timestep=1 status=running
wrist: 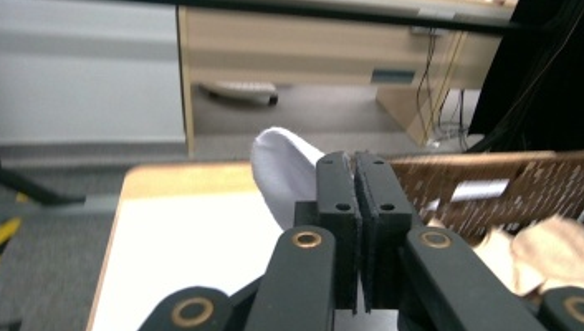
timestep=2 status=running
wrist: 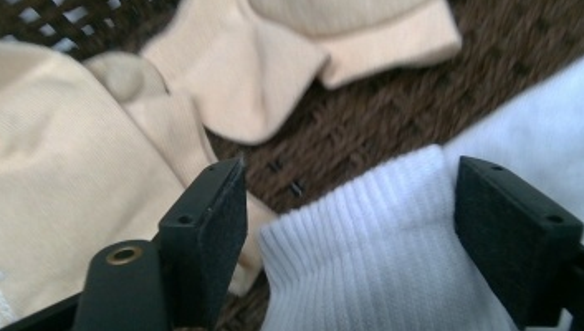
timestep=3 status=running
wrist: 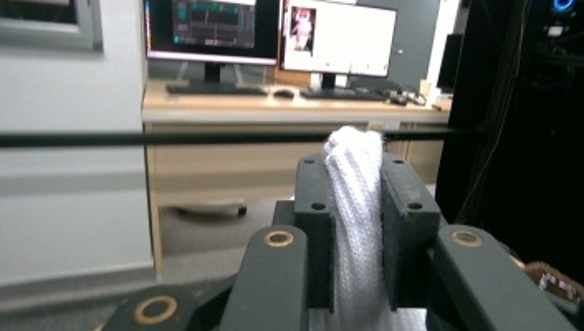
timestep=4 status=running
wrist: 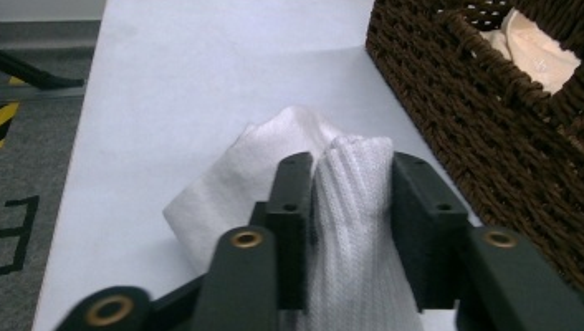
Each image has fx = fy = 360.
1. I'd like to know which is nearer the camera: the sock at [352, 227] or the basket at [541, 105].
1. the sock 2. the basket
1.
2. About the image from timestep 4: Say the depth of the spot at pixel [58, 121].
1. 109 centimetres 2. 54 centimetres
1.
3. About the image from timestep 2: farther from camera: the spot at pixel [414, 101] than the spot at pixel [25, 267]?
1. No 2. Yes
2.
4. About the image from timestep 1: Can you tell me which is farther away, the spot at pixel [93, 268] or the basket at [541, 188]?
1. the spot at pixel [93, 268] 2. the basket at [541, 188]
1.
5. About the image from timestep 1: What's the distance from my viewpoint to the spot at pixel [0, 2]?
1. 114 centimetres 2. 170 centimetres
1.
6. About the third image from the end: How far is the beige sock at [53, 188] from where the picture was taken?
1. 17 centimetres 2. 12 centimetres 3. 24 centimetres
2.
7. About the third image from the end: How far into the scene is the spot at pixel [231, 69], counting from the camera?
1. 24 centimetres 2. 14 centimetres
2.
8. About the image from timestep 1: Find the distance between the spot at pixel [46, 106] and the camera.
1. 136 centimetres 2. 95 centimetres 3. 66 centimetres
1.
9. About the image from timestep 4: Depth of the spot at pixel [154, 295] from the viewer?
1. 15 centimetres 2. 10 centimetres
1.
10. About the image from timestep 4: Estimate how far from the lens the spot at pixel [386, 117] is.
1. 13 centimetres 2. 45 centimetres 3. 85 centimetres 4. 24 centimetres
4.
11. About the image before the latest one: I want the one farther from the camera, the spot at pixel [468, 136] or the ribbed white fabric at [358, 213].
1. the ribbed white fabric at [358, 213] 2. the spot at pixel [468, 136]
2.
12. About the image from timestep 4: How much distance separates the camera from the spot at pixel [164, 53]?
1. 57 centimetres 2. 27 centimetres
2.
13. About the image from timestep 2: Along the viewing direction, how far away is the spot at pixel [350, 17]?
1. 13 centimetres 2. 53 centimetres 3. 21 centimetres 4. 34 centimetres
1.
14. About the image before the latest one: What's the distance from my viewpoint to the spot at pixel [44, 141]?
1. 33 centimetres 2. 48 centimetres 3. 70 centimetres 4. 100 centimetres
4.
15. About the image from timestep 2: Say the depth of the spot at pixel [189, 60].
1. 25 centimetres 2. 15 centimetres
2.
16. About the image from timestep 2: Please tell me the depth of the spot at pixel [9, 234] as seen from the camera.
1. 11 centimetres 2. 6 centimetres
1.
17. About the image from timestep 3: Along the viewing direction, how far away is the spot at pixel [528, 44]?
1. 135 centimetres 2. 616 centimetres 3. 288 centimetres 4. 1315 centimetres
1.
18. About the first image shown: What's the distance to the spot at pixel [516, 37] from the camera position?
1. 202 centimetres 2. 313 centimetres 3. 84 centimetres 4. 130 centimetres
4.
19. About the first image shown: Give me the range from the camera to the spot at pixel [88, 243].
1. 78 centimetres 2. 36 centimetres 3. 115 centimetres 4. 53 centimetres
3.
